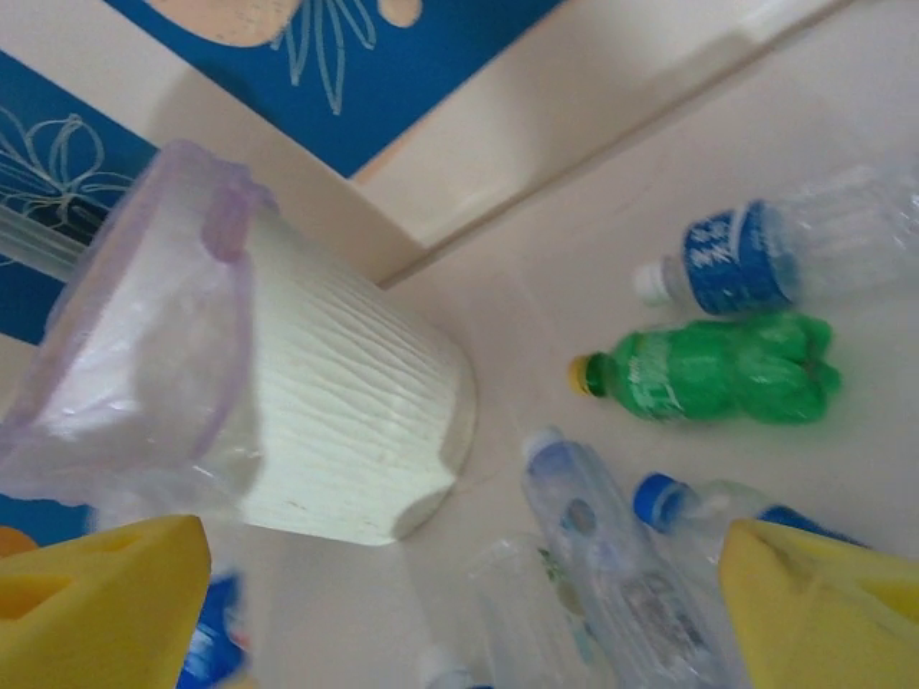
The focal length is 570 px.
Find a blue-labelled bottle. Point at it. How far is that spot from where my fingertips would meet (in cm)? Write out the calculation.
Where the fingertips would meet: at (464, 546), depth ≈ 9.4 cm
Blue-labelled bottle: at (840, 236), depth ≈ 28.8 cm
Forward = object depth - fingertip depth = 28.8 - 9.4 = 19.4 cm
Right of the fingertips ≈ 19.6 cm
Down from the fingertips ≈ -8.9 cm
Straight-line distance = √(forward² + right² + down²) = √(19.4² + 19.6² + (-8.9)²) = 29.0 cm
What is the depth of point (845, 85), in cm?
38.4
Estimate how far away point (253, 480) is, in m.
0.384
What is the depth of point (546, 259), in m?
0.532
